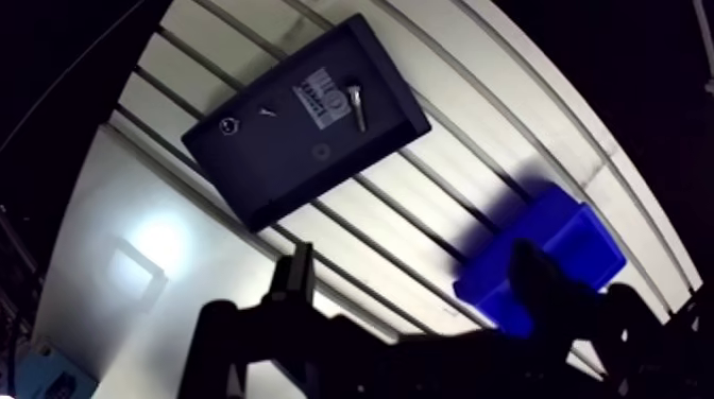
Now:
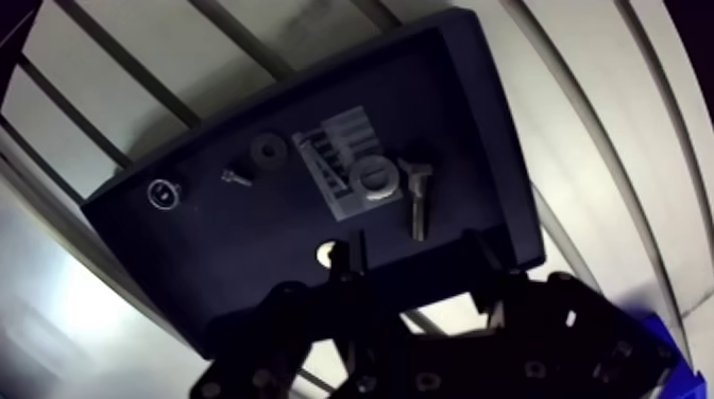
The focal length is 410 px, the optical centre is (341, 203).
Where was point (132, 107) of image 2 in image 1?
[206, 86]
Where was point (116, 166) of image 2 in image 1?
[197, 120]
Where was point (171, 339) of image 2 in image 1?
[228, 234]
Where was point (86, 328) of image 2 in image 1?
[166, 244]
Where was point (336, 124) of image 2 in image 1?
[312, 78]
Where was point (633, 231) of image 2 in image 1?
[502, 118]
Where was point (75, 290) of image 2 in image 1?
[163, 211]
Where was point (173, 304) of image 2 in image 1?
[232, 197]
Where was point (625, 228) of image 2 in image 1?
[494, 116]
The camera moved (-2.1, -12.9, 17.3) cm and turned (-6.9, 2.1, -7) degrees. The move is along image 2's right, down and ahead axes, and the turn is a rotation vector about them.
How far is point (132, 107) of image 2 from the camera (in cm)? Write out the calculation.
In image 1: (206, 86)
Lens distortion: too large to triangulate
Depth by eye ≈ 18.9 cm
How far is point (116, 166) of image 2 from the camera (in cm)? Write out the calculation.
In image 1: (197, 120)
Lens distortion: too large to triangulate
Depth by eye ≈ 20.7 cm
